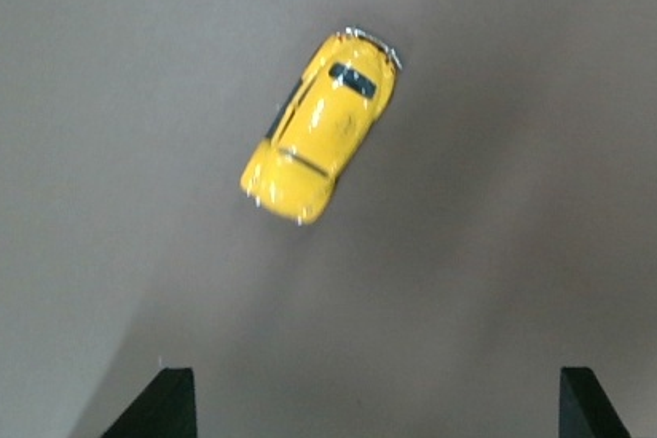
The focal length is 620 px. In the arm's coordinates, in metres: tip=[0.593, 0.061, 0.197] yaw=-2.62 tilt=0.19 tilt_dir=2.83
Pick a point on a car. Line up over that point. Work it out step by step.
Car: pixel (321, 128)
Spot straight below the gripper: (354, 175)
Error right in the picture: about -0.017 m
Error up in the picture: about 0.035 m
Picture right, in the arm's axes = (cos(yaw), sin(yaw)) = (cos(-2.62), sin(-2.62)) = (-0.867, -0.498)
Picture up, in the arm's axes = (-sin(yaw), cos(yaw)) = (0.498, -0.867)
Move = error right * picture right + error up * picture up = -0.017 * (-0.867, -0.498) + 0.035 * (0.498, -0.867) = (0.032, -0.022) m
New position = tip + move = (0.593, 0.061) + (0.032, -0.022) = (0.625, 0.039) m
Distance to move = sqrt(0.032^2 + (-0.022)^2) = 0.039 m
Lined up before moving (within 0.02 m)? 0.039 >= 0.02, so no
